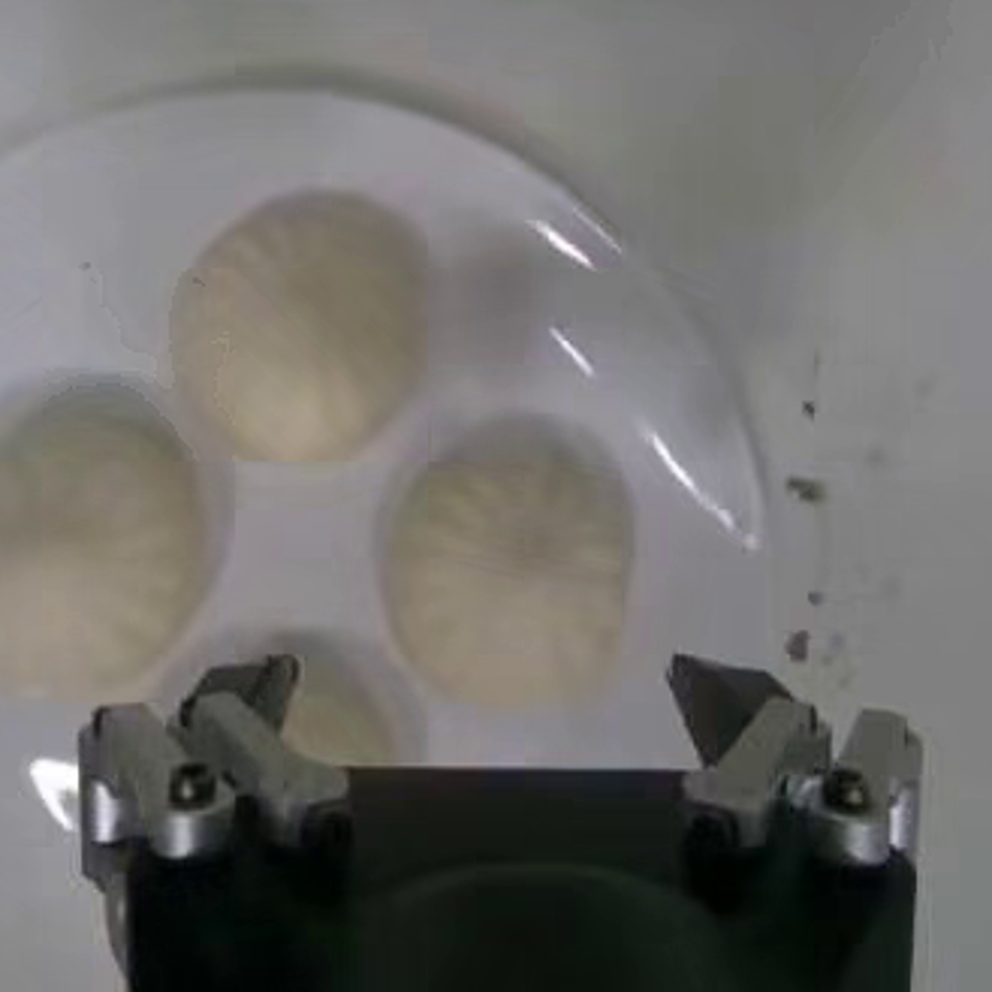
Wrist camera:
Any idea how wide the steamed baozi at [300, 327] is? 8.3 centimetres
